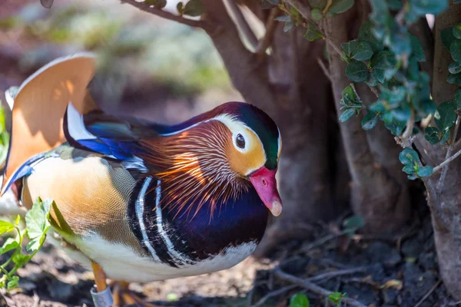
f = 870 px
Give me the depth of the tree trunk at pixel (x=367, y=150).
1.101m.
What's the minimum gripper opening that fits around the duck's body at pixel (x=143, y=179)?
0.189m.
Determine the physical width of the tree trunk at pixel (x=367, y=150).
0.065m.
